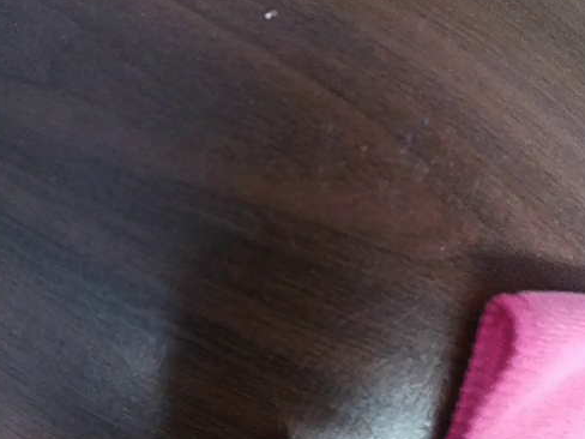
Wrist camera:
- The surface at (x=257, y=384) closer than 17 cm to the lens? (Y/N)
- Y
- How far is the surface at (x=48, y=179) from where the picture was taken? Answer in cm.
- Close to 8.2 cm.
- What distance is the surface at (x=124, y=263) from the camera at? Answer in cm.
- Maybe 8.4 cm.
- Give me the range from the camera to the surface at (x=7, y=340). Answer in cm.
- I'd estimate 8.4 cm.
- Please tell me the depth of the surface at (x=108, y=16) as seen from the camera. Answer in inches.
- Somewhere near 3.1 in.
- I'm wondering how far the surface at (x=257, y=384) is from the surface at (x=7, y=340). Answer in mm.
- Straight line: 67 mm.
